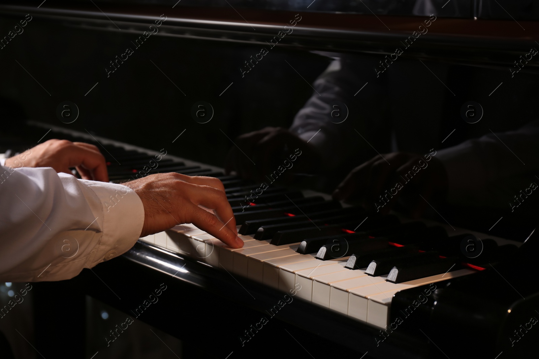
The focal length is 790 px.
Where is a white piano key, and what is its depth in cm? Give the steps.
Position in the image: (387, 293)
Edges: (349, 313), (470, 269)
Size in pixels = √((470 - 349)² + (313 - 269)²) = 129 px
True size ≈ 12.1 cm
Depth = focal length × true size / size in pixels = 790 × 12.1 / 129 = 74.1 cm
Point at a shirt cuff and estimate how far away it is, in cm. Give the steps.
Position in the image: (117, 219)
Edges: (116, 256), (117, 184)
Size in pixels = √((117 - 116)² + (256 - 184)²) = 72 px
True size ≈ 7.7 cm
Depth = focal length × true size / size in pixels = 790 × 7.7 / 72 = 84.5 cm
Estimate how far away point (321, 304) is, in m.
0.770
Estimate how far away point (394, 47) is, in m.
0.849
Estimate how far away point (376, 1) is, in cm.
94.1
